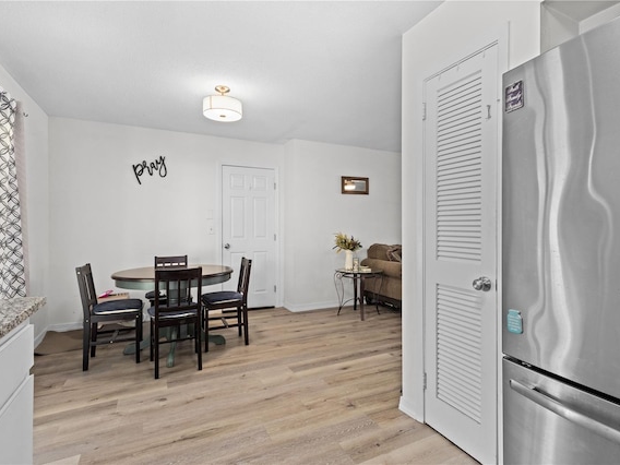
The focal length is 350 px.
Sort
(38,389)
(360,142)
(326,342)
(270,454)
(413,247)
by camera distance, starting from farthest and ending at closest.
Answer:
(360,142) > (326,342) > (38,389) > (413,247) > (270,454)

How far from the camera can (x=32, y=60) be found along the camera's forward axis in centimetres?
276

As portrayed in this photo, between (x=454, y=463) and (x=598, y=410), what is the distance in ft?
3.83

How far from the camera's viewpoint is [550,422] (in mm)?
956

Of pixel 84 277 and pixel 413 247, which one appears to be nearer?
pixel 413 247

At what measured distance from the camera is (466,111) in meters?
1.81

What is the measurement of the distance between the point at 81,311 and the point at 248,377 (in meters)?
2.65

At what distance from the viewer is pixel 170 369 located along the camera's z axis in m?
3.02

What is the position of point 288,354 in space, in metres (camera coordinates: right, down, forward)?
(-0.20, 1.16, 3.34)

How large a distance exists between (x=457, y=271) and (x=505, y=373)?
31.3 inches

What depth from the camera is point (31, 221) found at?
3.52 meters

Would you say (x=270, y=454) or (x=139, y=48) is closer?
(x=270, y=454)

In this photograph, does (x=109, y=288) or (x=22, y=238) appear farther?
(x=109, y=288)

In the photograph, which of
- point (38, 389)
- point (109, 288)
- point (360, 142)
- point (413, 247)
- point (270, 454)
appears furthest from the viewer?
point (360, 142)

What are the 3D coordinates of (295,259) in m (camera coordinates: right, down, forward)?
(-0.21, 0.39, 5.12)

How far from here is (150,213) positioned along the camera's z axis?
15.1ft

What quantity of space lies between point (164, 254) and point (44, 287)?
50.9 inches

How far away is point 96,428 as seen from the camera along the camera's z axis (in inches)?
84.4

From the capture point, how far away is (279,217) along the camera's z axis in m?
5.40

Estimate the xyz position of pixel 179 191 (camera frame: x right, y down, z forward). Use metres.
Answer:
(-1.75, -0.55, 4.76)

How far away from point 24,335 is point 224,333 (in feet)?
9.70

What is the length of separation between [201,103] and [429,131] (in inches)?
99.6

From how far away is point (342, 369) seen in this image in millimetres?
2961
